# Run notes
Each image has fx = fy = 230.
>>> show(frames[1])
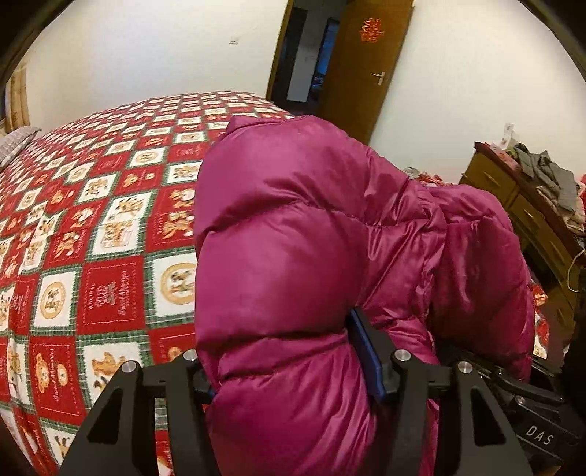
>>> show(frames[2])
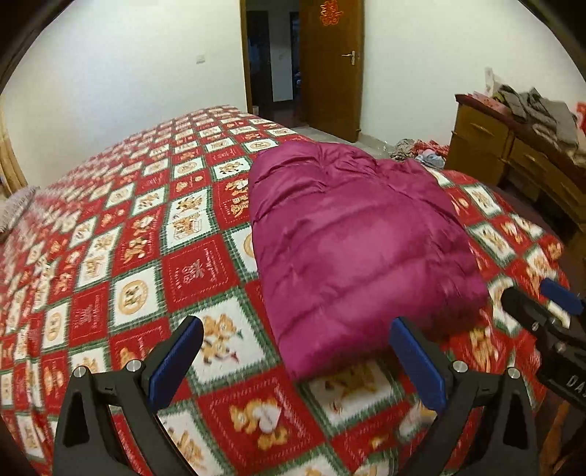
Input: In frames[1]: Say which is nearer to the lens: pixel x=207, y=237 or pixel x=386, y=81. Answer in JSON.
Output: {"estimate": "pixel x=207, y=237"}
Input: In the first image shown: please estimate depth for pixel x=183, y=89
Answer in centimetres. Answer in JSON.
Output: {"estimate_cm": 134.2}
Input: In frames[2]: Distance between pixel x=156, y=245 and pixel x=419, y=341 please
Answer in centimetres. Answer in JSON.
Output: {"estimate_cm": 31.0}
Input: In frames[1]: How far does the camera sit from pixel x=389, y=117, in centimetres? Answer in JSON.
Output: {"estimate_cm": 179.7}
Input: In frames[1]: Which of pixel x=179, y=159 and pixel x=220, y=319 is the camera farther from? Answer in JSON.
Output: {"estimate": "pixel x=179, y=159"}
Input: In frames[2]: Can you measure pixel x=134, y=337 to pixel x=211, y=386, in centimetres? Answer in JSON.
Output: {"estimate_cm": 10.4}
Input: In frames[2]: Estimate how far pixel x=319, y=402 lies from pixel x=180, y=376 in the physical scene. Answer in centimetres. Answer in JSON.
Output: {"estimate_cm": 11.8}
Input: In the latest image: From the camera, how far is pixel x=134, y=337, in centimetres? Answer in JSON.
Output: {"estimate_cm": 17.9}
